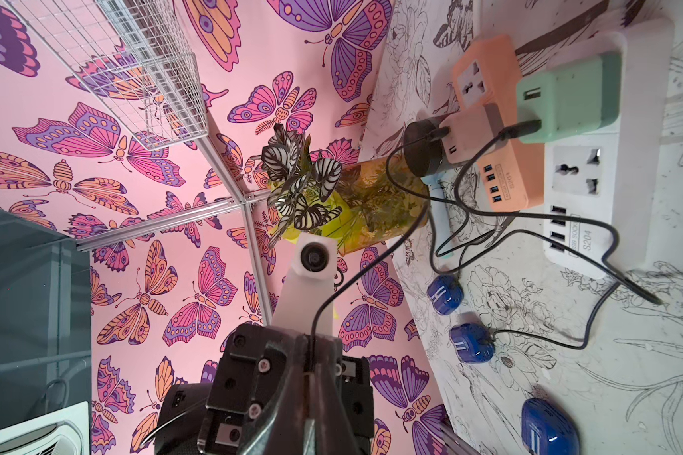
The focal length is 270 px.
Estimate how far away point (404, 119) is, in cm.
49.1
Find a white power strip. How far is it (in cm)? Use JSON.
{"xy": [601, 166], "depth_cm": 18.2}
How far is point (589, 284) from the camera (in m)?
0.241
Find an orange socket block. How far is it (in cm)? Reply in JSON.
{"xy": [487, 71], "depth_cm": 25.3}
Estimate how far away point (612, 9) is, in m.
0.180
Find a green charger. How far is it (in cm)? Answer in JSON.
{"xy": [569, 96], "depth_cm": 15.9}
